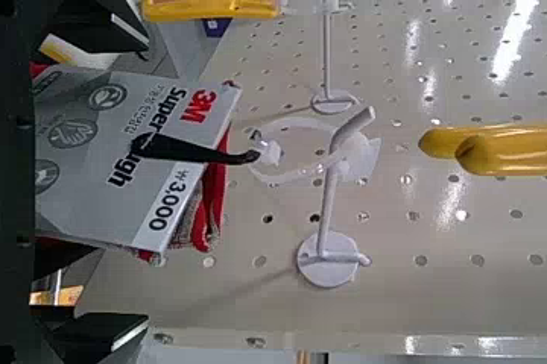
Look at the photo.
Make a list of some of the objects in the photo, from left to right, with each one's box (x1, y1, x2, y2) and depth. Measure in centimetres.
white plastic hook: [296, 106, 378, 288], 17.5 cm
white plastic hook: [310, 0, 359, 115], 27.3 cm

